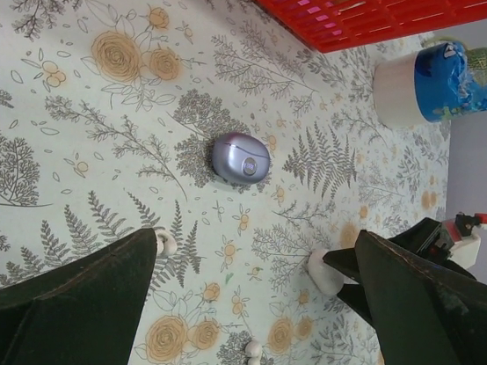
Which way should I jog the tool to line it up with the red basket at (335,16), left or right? right
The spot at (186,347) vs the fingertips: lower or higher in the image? lower
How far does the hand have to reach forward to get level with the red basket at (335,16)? 11.6 inches
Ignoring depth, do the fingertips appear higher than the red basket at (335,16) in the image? no
